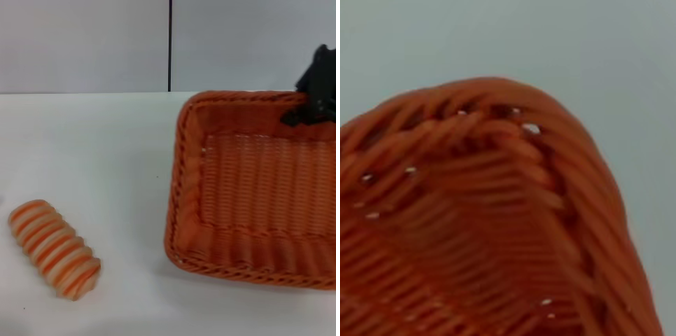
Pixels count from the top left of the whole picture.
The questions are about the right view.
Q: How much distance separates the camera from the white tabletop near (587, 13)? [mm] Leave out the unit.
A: 427
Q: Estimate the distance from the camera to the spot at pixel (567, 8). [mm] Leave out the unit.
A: 428
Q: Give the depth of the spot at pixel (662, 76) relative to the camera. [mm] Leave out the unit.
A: 416
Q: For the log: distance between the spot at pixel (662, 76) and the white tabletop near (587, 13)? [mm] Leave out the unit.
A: 44
